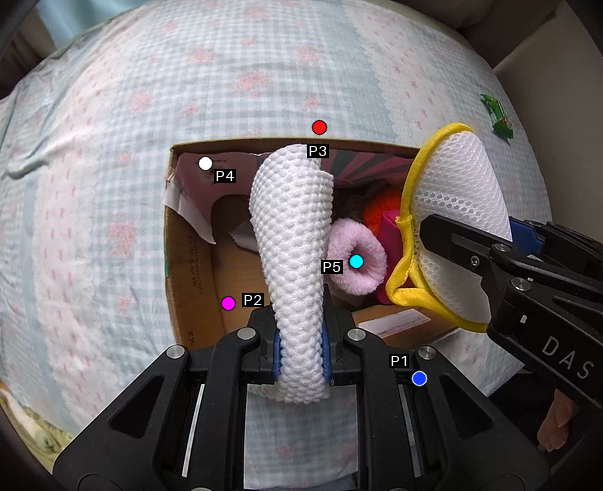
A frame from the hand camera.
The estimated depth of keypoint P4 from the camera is 0.173 meters.
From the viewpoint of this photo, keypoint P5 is 0.217 meters away.
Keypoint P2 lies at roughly 0.228 meters from the camera.
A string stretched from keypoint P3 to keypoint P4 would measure 0.166 meters.
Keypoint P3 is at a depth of 0.279 meters.
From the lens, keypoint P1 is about 0.055 meters away.
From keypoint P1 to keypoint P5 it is 0.164 meters.
